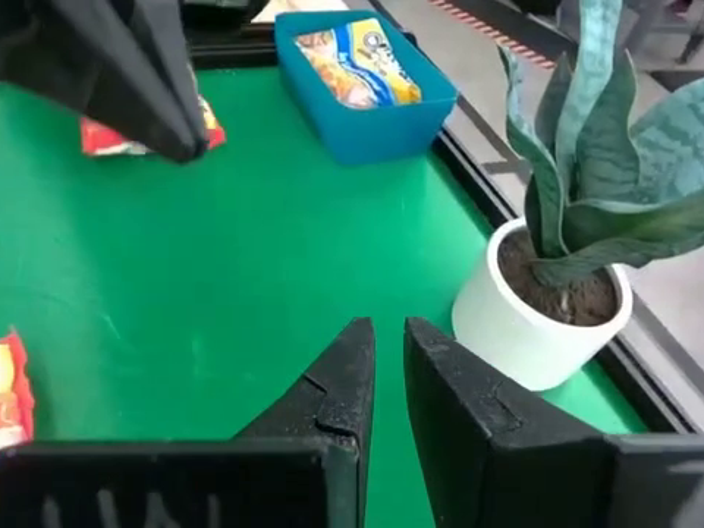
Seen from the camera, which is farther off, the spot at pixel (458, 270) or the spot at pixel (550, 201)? In this photo, of the spot at pixel (458, 270) and the spot at pixel (550, 201), the more distant one is the spot at pixel (458, 270).
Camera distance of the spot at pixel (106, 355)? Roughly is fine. In this image, the depth of the spot at pixel (106, 355) is roughly 293 mm.
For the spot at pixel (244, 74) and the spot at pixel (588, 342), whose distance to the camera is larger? Depth comparison of the spot at pixel (244, 74) and the spot at pixel (588, 342): the farther is the spot at pixel (244, 74).
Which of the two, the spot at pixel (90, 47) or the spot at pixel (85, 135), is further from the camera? Given the spot at pixel (90, 47) and the spot at pixel (85, 135), the farther one from the lens is the spot at pixel (85, 135).
